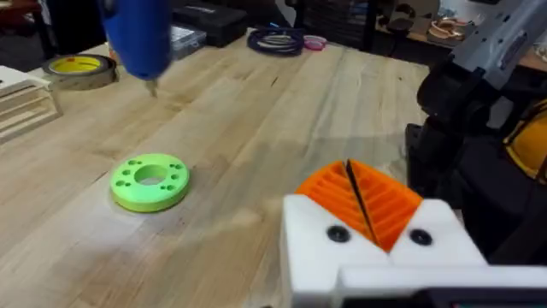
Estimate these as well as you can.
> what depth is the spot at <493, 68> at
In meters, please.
0.365
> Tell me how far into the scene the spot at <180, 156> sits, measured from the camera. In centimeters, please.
43.7
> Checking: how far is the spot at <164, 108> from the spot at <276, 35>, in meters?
0.477
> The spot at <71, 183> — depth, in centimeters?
37.4
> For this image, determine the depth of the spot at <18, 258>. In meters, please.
0.292
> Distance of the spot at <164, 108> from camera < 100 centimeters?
yep
